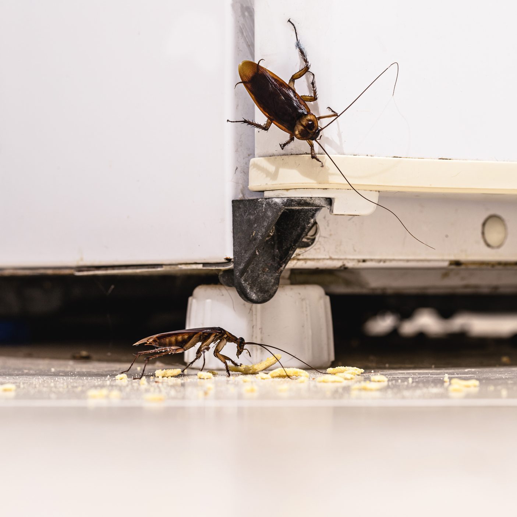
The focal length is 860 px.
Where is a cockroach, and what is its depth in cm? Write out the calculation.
Location: (296, 107)
Endpoints: (243, 61), (434, 248)
Size in the image = sqrt((434 - 243)^2 + (248 - 61)^2) = 267 px
True size: about 9.0 cm
Distance = focal length * true size / size in the image = 860 * 9.0 / 267 = 29.0 cm
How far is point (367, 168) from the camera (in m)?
0.300
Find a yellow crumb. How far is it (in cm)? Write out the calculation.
Location: (257, 366)
Endpoints: (231, 371), (281, 358)
Size in the image = sqrt((281 - 231)^2 + (371 - 358)^2) = 52 px
True size: about 1.9 cm
Distance = focal length * true size / size in the image = 860 * 1.9 / 52 = 31.4 cm
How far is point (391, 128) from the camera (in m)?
0.304
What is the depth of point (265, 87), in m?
0.292
